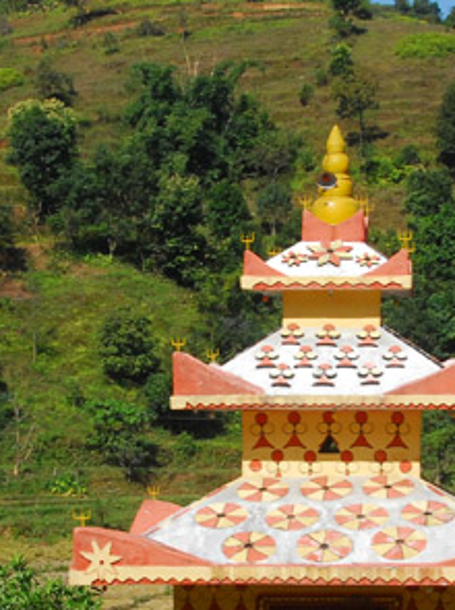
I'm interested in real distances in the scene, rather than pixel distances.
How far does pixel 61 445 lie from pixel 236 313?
31.8 feet

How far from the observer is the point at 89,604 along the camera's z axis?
43.8ft

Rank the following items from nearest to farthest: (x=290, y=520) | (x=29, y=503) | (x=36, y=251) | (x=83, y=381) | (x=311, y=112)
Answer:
(x=290, y=520) < (x=29, y=503) < (x=83, y=381) < (x=36, y=251) < (x=311, y=112)

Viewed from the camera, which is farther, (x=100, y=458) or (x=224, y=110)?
(x=224, y=110)

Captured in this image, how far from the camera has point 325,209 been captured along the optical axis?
13.4m

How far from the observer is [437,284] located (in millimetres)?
52128

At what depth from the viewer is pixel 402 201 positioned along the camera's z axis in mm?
61729

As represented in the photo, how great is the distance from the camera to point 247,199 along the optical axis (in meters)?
62.5

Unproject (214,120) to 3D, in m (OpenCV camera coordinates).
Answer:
(-0.62, -8.24, 63.78)

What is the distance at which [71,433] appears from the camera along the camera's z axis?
143ft

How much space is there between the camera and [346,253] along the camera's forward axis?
42.2 feet

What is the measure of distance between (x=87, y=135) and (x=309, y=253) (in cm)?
5844

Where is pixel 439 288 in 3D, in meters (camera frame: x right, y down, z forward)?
(7.79, -0.59, 51.90)

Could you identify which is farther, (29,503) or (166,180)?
(166,180)

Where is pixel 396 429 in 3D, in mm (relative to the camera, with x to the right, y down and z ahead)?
(1433, 1054, 11876)

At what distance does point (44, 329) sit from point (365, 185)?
19.6 meters

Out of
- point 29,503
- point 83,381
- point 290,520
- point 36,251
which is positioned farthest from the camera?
point 36,251

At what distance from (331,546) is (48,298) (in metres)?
43.0

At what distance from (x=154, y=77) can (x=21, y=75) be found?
54.7 ft

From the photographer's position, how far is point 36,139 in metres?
58.8

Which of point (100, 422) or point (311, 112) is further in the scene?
point (311, 112)

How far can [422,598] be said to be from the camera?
1108 cm

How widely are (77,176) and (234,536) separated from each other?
4749 centimetres
